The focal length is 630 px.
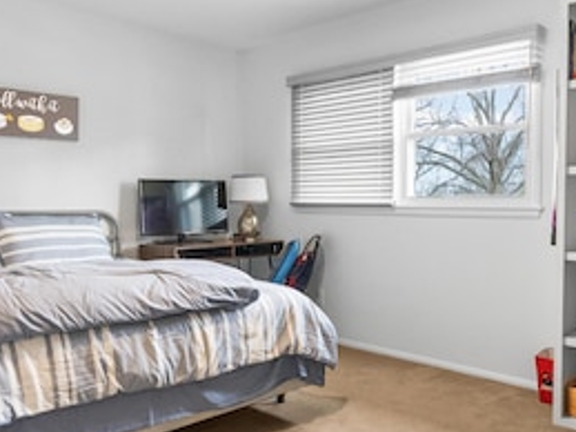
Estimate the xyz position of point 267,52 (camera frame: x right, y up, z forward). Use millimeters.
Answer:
(-139, 1295, 5005)

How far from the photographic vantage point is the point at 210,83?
505cm

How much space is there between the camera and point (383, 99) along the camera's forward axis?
415 cm

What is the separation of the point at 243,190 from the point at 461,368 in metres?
2.09

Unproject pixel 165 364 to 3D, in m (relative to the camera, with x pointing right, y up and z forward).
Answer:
(-0.44, -0.55, 2.37)

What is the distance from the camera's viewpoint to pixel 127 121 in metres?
4.57

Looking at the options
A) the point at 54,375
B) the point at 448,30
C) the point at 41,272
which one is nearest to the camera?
the point at 54,375

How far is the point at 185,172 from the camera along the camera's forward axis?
4903 millimetres

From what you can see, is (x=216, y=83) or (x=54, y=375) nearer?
(x=54, y=375)

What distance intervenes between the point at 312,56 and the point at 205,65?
918 mm

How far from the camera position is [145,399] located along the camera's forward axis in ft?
7.91

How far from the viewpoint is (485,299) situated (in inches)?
141

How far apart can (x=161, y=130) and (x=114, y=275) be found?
7.92ft

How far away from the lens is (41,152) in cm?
418

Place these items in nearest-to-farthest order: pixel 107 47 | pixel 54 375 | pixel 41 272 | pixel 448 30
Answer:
pixel 54 375 → pixel 41 272 → pixel 448 30 → pixel 107 47

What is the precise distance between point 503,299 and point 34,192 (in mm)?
2979

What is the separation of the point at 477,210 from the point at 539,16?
1118 mm

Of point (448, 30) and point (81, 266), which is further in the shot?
point (448, 30)

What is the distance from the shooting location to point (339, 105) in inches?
175

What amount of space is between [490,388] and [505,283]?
1.93 ft

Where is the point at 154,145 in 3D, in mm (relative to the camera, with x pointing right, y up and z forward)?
(-960, 515, 4718)

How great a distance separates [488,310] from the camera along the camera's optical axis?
357 cm

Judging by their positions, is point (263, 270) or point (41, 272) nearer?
point (41, 272)
